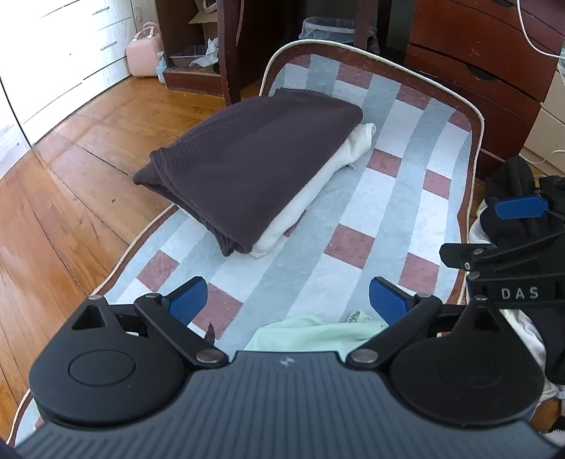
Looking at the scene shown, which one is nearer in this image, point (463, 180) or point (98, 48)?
point (463, 180)

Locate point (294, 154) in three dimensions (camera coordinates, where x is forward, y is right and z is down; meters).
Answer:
(0.421, 0.016, -0.126)

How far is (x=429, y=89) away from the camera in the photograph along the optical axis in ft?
1.340

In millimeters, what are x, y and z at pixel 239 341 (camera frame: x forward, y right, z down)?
(353, -64, 158)

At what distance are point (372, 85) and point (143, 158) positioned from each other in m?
0.582

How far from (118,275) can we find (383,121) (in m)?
0.606

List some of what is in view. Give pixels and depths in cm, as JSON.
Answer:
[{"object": "folded brown sweater", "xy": [247, 159], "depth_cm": 40.9}, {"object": "folded white garment", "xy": [296, 202], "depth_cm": 42.4}, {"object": "pale green garment", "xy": [311, 335], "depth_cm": 33.6}, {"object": "checked rug", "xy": [388, 198], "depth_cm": 51.8}]

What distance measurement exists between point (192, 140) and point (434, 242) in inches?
19.20

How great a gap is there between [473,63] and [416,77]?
174 millimetres

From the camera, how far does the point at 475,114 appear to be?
1.329ft

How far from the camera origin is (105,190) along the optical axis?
21.64 inches

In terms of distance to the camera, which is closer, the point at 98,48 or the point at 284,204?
the point at 284,204

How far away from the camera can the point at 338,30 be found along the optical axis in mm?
569

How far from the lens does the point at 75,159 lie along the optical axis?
25.35 inches

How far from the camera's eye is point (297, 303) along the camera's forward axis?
1.280 feet

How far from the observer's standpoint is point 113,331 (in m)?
0.064

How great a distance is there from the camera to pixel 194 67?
786 millimetres
